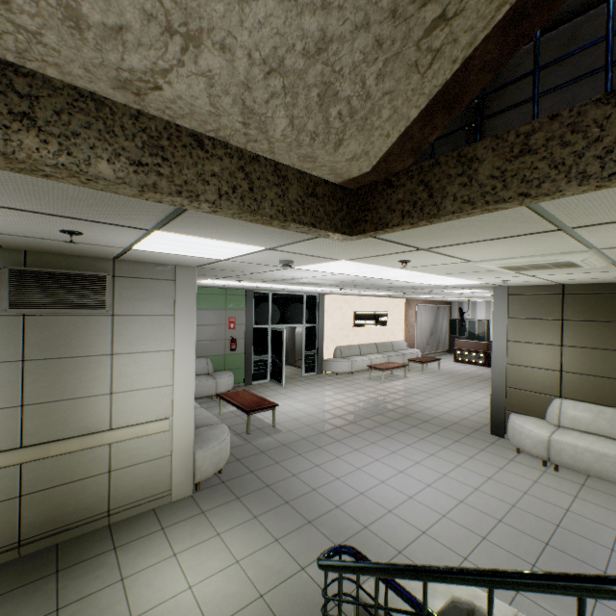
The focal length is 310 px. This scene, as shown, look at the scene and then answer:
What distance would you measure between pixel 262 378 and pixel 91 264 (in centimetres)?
804

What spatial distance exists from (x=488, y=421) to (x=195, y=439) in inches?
272

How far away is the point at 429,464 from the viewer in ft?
17.9

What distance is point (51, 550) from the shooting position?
341 centimetres

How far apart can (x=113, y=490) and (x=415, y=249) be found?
4.56 meters

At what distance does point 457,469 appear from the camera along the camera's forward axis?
532 centimetres

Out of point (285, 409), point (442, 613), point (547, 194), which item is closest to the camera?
point (547, 194)

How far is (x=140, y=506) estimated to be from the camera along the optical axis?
13.3 feet

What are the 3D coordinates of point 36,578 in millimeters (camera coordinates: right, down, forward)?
(-2695, 2685, 3053)

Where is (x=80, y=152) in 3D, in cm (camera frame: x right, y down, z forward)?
(-80, -55, 108)

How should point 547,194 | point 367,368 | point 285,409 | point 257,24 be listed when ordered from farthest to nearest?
point 367,368 → point 285,409 → point 547,194 → point 257,24

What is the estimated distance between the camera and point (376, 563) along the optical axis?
1.73 meters

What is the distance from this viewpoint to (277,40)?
1.04 metres

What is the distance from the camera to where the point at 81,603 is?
9.25 ft

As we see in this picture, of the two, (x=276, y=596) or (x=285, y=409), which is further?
(x=285, y=409)

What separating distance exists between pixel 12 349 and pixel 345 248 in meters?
3.64

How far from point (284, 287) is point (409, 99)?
293 inches

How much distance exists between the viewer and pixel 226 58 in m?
1.03

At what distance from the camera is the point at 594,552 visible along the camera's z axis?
3.53 meters

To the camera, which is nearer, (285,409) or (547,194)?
(547,194)

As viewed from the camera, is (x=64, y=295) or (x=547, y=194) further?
(x=64, y=295)

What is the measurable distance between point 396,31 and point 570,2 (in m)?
1.01

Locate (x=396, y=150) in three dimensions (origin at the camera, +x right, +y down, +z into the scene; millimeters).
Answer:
(465, -830, 1625)
